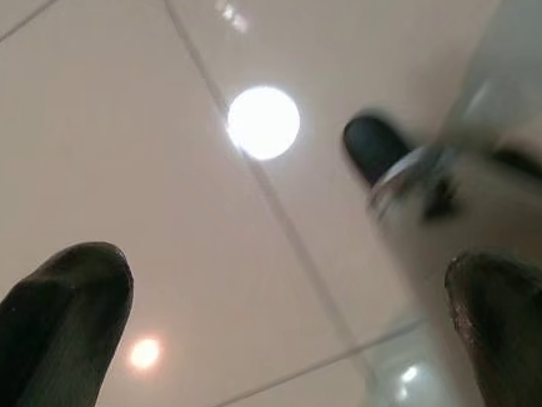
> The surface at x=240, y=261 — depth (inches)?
27.5 inches
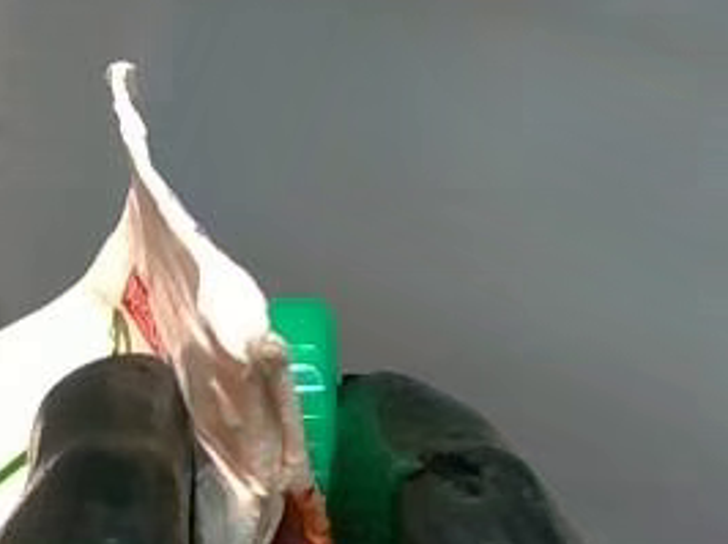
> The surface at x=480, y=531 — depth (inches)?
2.9 inches
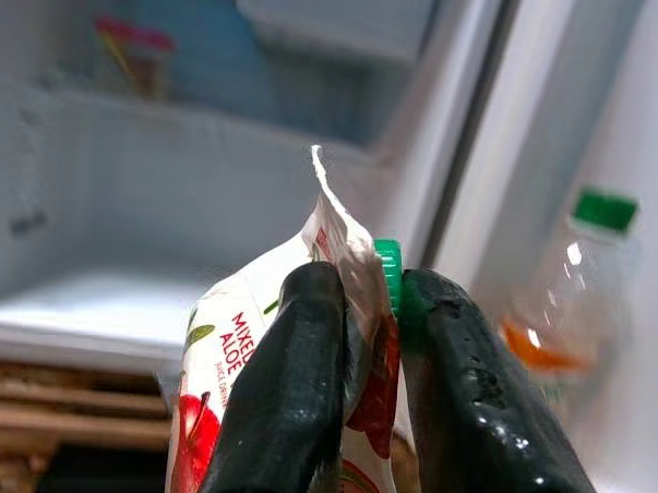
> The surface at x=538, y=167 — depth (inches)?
10.3 inches
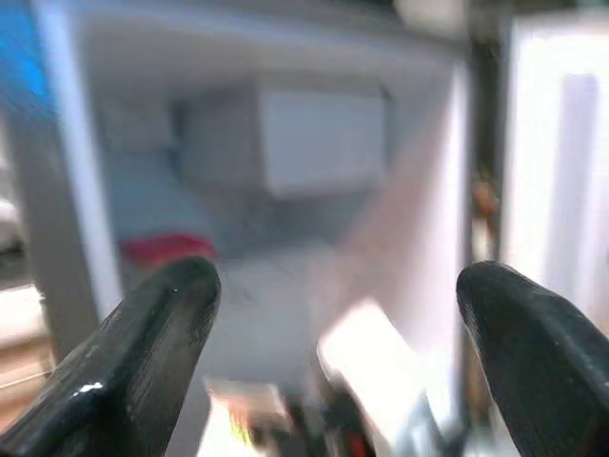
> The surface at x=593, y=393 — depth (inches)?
2.3 inches
